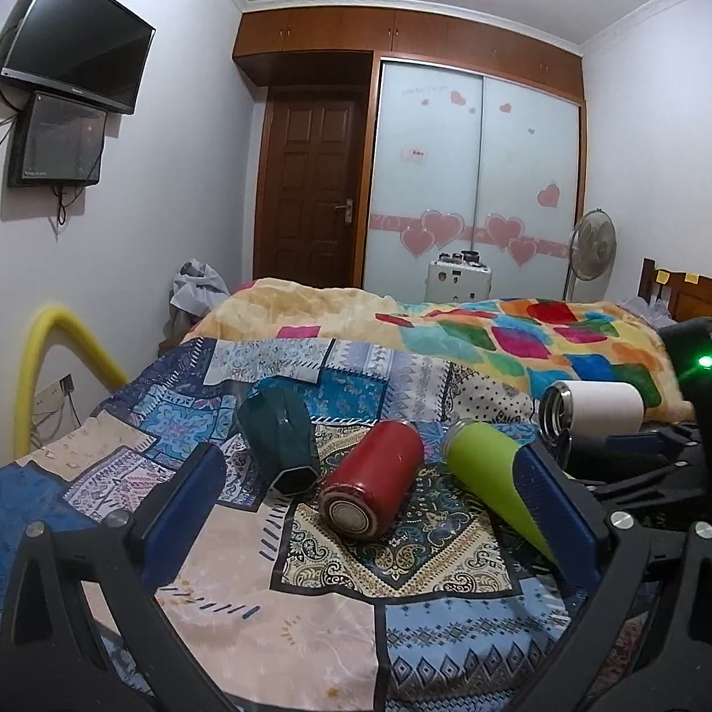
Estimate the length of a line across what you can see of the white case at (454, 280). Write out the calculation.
Real span ~ 35.9 cm
Edge pixels: (426, 279), (491, 283)
Span in pixels = sqrt((491 - 426)**2 + (283 - 279)**2) = 65 px
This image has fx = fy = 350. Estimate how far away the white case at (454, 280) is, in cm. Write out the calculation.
Distance from the camera = focal length * real span / span in pixels = 350 * 35.9 / 65 = 193.3 cm
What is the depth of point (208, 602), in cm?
15.8
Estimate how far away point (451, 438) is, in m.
0.313
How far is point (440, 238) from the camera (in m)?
2.089
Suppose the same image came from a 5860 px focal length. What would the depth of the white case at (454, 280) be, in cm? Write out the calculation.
Distance from the camera = focal length * real span / span in pixels = 5860 * 35.9 / 65 = 3236.5 cm
